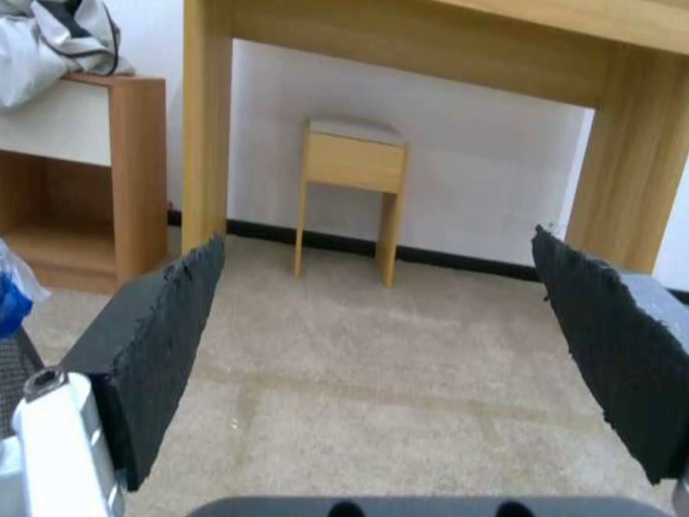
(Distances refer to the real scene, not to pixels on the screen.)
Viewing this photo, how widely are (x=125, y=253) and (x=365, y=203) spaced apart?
2.802 feet

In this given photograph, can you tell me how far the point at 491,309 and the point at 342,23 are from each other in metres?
0.91

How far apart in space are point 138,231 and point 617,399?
48.78 inches

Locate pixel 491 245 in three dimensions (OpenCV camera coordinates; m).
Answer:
(0.619, -0.042, 1.593)

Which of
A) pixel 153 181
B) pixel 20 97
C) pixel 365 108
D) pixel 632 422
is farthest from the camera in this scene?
pixel 365 108

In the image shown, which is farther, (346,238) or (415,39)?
(346,238)

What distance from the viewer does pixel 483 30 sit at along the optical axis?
1309 mm

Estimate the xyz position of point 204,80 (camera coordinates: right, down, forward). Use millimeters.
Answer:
(-387, -371, 1053)

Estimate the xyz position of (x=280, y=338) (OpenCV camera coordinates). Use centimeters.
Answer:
(-17.0, 16.0, 102.2)

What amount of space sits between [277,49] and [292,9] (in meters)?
0.16

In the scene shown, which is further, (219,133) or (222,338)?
(219,133)

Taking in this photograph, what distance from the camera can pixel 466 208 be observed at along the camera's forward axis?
5.116 feet

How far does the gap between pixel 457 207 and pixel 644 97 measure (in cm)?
65.5

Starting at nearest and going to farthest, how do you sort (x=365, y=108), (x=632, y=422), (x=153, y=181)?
(x=632, y=422), (x=153, y=181), (x=365, y=108)

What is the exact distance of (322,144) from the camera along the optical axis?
1216mm

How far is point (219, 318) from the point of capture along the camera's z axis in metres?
1.06

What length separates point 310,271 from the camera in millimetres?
1373

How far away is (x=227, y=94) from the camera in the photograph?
1309 mm

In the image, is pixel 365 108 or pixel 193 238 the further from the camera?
pixel 365 108

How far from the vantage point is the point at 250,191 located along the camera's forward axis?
152.5 cm

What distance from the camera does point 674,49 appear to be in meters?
1.01

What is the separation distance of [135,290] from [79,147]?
1.08m

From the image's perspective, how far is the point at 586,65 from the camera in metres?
1.34
